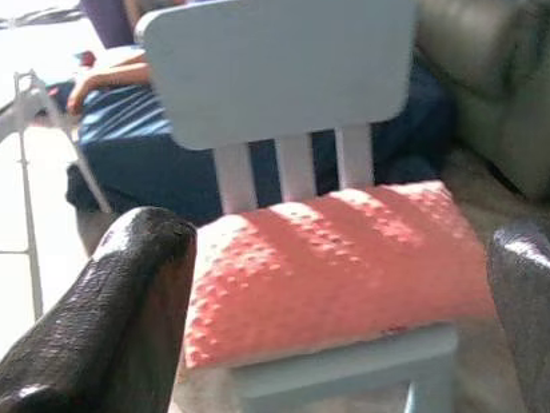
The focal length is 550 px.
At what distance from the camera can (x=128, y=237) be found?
8.6 cm

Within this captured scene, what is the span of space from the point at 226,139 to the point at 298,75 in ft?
0.422

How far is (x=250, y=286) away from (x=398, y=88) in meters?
0.345

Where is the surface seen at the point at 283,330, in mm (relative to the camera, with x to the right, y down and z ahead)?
(11, 143, 624)

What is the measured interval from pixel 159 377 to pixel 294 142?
2.298 ft

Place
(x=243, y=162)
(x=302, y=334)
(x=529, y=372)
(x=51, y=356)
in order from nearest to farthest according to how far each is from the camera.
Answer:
1. (x=51, y=356)
2. (x=529, y=372)
3. (x=302, y=334)
4. (x=243, y=162)

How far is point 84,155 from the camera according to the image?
1.235 metres

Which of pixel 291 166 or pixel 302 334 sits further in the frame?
pixel 291 166

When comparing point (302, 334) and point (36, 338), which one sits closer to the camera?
point (36, 338)

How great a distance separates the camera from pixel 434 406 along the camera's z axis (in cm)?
72.7

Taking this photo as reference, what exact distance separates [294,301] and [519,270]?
0.562m

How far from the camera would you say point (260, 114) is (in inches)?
28.85

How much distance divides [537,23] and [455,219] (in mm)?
532

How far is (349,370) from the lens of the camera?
24.73 inches

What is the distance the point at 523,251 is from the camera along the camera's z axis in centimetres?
8.6

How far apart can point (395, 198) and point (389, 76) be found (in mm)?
171

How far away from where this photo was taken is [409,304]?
0.642m

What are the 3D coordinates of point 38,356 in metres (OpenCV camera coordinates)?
(-0.026, 0.017, 0.062)

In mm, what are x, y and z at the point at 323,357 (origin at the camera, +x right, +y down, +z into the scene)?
(58, 178, 636)

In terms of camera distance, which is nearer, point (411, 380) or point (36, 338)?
point (36, 338)

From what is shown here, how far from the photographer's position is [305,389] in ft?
2.051

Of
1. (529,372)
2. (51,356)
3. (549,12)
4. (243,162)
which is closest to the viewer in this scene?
(51,356)

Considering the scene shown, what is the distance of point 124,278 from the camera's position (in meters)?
0.074
